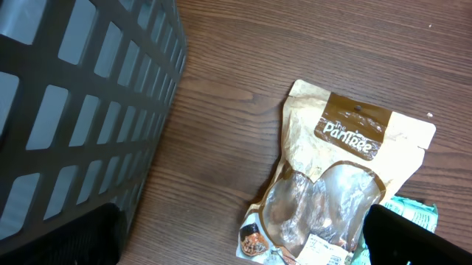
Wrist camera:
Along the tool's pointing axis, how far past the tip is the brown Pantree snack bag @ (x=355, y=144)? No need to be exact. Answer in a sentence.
The approach depth from the fingertips to the brown Pantree snack bag is about 16 cm.
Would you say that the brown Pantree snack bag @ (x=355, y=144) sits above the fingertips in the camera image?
Yes.
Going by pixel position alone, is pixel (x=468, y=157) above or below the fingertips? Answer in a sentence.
Pixel (x=468, y=157) appears above the fingertips in the picture.
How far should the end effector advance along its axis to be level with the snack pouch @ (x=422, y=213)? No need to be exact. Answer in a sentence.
The forward offset of the snack pouch @ (x=422, y=213) from the gripper's fingertips along the approach axis is 13 cm.
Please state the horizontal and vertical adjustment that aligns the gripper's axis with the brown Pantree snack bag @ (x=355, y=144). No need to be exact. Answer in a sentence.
In the gripper frame, pointing the fingers straight at the brown Pantree snack bag @ (x=355, y=144) calls for a shift of 13 cm right and 5 cm down.
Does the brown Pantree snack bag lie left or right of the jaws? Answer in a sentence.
For alignment with the brown Pantree snack bag, the direction of travel is right.
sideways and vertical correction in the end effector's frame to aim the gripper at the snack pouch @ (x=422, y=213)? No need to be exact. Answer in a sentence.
The alignment correction needed for the snack pouch @ (x=422, y=213) in the gripper's frame is 21 cm right and 12 cm down.
